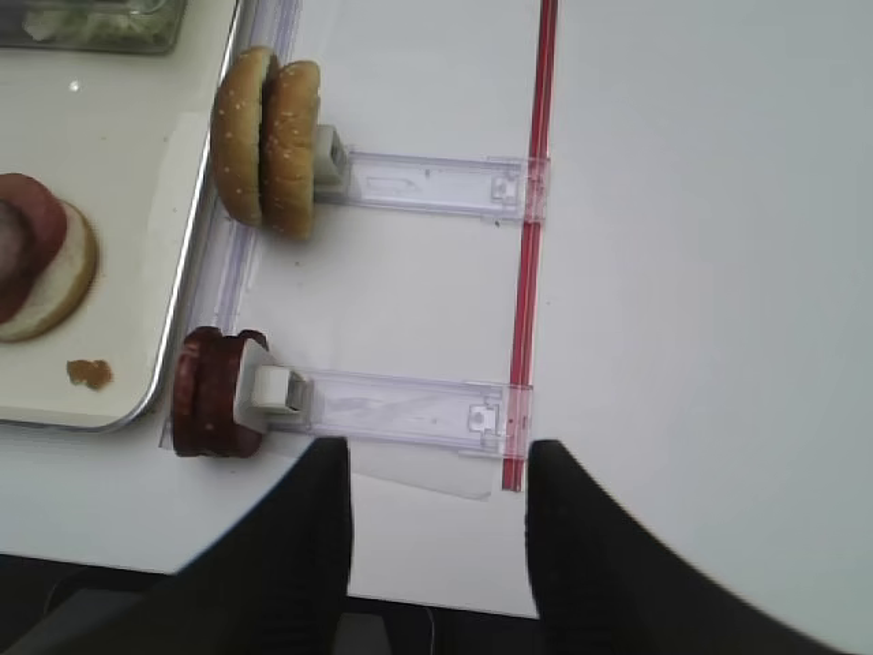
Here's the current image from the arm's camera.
How far should you strafe to line up with the tray at pixel (111, 128)?
Answer:
left by 19.4 cm
How far in front of the tool tip does the tray at pixel (111, 128) sit along the approach axis, ignoring sideways offset?
Answer:
31.4 cm
Which direction, up or down in its own view, must the hand go to point right at the tray at pixel (111, 128)?
Answer:
up
